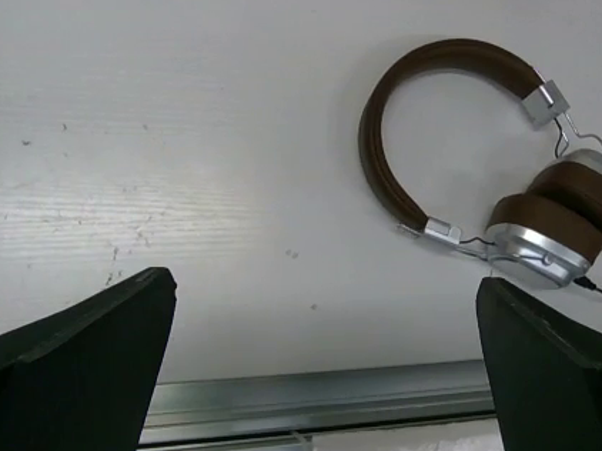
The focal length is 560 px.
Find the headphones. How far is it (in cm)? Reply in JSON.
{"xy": [578, 211], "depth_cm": 37.9}
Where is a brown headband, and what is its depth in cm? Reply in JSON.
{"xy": [477, 57], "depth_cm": 41.6}
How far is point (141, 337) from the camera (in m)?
0.129
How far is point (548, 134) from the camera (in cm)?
44.8
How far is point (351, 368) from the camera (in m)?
0.399
